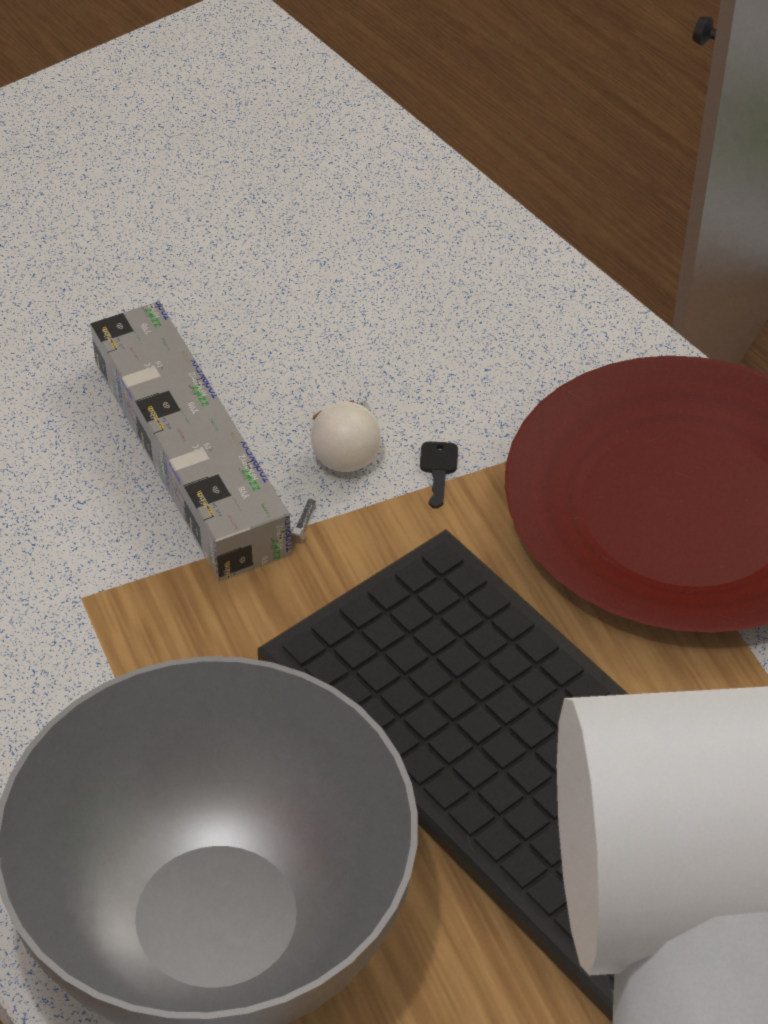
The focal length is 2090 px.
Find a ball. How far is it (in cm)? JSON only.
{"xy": [345, 436], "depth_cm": 116.2}
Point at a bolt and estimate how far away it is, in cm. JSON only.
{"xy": [302, 522], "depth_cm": 115.8}
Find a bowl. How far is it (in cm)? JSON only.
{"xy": [207, 843], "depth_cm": 102.3}
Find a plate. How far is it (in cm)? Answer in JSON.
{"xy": [651, 491], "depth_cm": 117.7}
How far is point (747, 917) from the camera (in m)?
0.60
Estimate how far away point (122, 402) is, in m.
1.21
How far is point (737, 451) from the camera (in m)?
1.20
